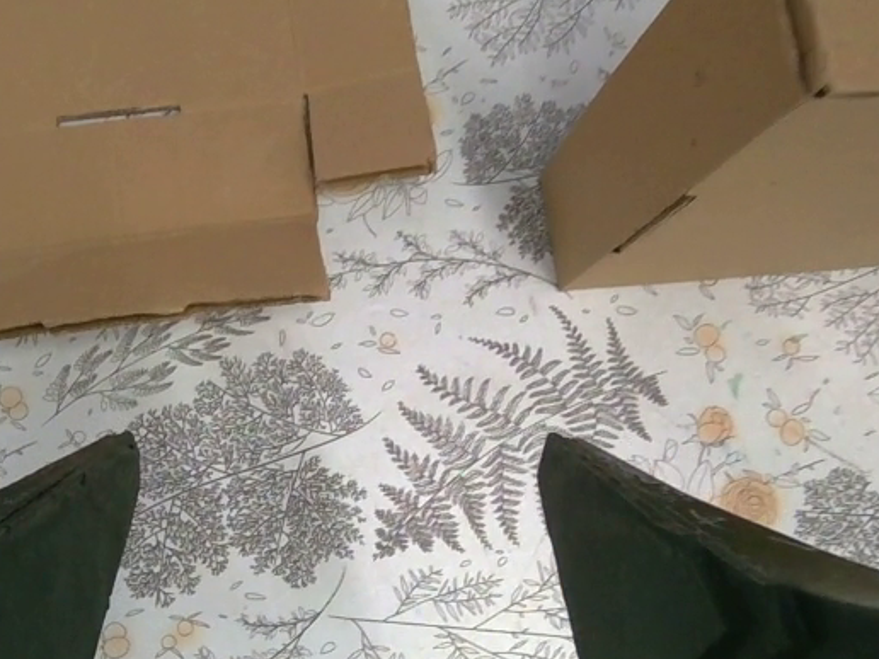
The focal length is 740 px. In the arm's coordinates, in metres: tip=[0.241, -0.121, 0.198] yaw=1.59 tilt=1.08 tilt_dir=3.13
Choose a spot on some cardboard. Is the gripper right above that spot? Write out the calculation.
Cardboard: at (821, 125)
Where the gripper would land: (315, 488)
Gap right in the picture ≈ 0.130 m
Gap up in the picture ≈ 0.090 m
Picture right, in the arm's axes = (cos(yaw), sin(yaw)) = (cos(1.59), sin(1.59)) = (-0.019, 1.000)
Picture up, in the arm's axes = (-sin(yaw), cos(yaw)) = (-1.000, -0.019)
Move = gap right * picture right + gap up * picture up = 0.130 * (-0.019, 1.000) + 0.090 * (-1.000, -0.019) = (-0.092, 0.128) m
Goal = tip + move = (0.241, -0.121) + (-0.092, 0.128) = (0.149, 0.007) m
Distance to move = sqrt((-0.092)^2 + 0.128^2) = 0.158 m
Lined up (within 0.02 m)? 0.158 >= 0.02, so no
